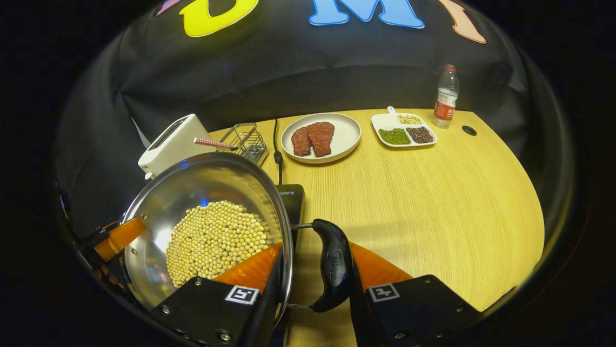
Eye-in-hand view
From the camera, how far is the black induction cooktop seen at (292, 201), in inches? 11.4 inches.
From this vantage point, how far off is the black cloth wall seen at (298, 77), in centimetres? 46.9 centimetres.
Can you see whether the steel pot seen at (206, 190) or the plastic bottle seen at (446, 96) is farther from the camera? The plastic bottle.
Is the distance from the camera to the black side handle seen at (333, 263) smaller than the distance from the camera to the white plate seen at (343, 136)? Yes.
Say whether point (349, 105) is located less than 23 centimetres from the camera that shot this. No.
